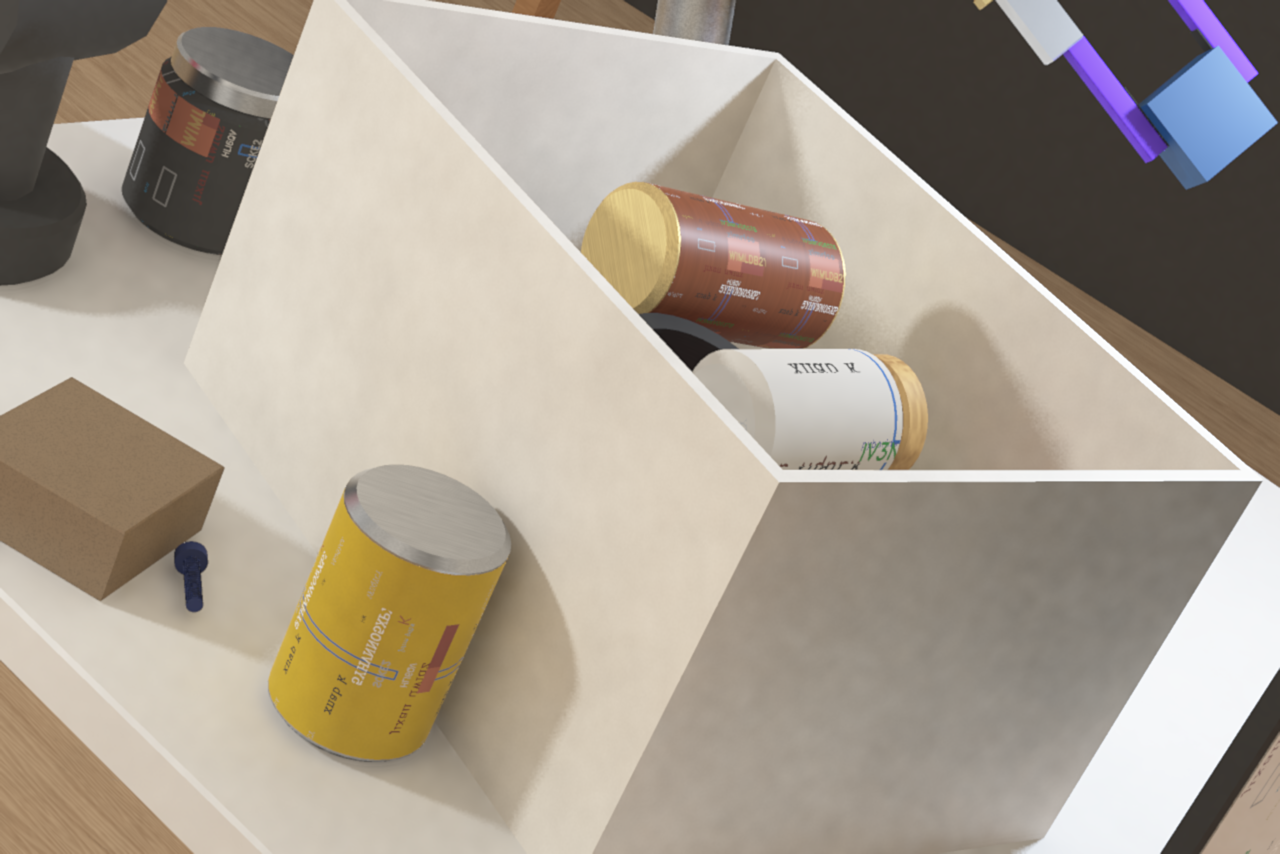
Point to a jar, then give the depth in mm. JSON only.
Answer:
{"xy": [822, 406], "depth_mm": 1016}

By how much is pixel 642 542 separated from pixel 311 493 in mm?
249

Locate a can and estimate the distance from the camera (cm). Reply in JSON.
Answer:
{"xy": [387, 612], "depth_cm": 99.4}

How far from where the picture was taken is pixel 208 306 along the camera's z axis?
1.240m

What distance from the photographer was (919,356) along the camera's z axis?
4.125ft

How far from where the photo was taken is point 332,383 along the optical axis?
45.24 inches

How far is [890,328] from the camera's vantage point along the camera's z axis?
1274mm

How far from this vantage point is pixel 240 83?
1.325m

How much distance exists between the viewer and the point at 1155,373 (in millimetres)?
4022

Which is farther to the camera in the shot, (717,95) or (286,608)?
(717,95)

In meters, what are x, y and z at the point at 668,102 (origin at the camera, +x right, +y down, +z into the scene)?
(0.016, -0.177, 1.320)

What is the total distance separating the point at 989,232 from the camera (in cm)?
428.9

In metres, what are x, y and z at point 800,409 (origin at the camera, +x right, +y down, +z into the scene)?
(0.067, -0.007, 1.007)

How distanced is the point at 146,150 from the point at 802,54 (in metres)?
3.150

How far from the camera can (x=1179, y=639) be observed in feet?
4.738

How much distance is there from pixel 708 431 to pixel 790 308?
0.231 metres

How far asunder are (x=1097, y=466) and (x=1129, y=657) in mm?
95

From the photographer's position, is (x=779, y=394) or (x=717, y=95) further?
(x=717, y=95)

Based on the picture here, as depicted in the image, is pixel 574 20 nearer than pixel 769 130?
No
